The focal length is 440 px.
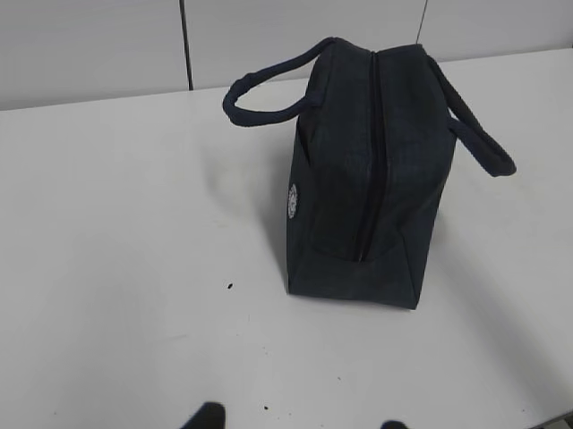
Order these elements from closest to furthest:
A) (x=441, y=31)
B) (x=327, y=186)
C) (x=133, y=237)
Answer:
(x=327, y=186) < (x=133, y=237) < (x=441, y=31)

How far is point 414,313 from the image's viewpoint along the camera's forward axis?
0.36m

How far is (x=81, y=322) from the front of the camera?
356mm

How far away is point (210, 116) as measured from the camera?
0.51 m

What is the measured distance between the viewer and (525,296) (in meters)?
0.38

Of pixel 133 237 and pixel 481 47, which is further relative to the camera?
pixel 481 47

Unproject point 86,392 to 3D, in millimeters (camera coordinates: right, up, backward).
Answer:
(-148, -139, -324)

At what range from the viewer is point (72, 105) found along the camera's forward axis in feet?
1.68

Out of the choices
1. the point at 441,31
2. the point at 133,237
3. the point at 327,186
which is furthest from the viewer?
the point at 441,31

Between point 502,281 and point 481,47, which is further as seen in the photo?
point 481,47

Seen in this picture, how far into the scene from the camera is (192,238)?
1.334 ft

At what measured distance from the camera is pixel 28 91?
0.51 metres

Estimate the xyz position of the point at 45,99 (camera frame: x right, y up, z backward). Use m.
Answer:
(-0.289, 0.122, -0.526)

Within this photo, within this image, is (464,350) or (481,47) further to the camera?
(481,47)

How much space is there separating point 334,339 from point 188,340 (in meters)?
0.12

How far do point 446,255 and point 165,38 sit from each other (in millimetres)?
386

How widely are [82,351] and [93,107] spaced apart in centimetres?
29.0

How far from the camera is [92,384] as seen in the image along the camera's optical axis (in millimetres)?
328

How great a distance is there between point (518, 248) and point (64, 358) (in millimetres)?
395

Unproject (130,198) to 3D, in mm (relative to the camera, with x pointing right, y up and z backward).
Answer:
(-155, 3, -431)

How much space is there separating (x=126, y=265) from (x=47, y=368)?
0.315 feet

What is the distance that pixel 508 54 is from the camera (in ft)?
2.17

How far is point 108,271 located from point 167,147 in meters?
0.15
